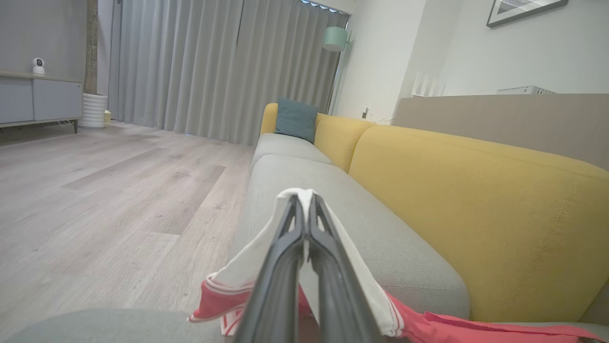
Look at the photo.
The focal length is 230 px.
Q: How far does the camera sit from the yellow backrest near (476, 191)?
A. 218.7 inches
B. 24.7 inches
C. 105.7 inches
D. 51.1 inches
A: B
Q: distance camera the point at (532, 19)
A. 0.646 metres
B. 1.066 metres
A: B
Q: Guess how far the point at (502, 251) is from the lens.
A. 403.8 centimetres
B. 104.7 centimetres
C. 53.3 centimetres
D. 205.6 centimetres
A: C
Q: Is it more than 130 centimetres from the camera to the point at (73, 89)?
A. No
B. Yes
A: B
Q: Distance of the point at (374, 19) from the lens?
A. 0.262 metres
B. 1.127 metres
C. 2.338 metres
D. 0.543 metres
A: C
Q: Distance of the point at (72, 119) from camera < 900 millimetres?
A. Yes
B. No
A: B
